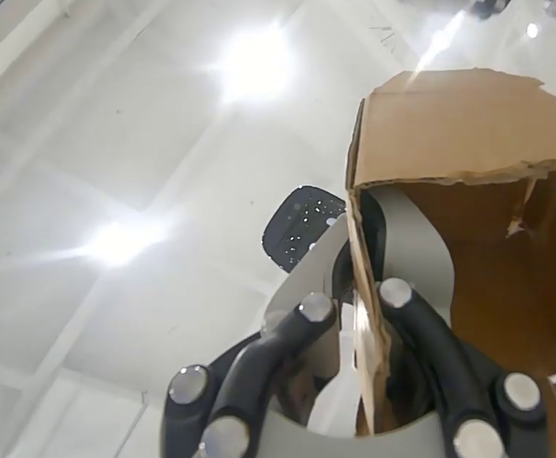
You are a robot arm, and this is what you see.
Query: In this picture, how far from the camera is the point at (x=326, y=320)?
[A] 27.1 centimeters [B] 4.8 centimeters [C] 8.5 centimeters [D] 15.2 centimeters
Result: [C]
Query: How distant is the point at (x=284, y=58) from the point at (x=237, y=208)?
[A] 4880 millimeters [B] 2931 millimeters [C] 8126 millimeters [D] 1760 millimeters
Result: [D]
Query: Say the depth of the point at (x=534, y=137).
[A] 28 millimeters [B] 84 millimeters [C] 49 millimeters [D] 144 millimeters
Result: [B]
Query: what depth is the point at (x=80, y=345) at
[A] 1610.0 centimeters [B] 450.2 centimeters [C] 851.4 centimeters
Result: [B]
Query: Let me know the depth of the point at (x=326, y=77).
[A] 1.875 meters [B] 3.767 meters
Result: [B]
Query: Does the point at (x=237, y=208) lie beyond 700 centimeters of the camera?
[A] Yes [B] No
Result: [B]
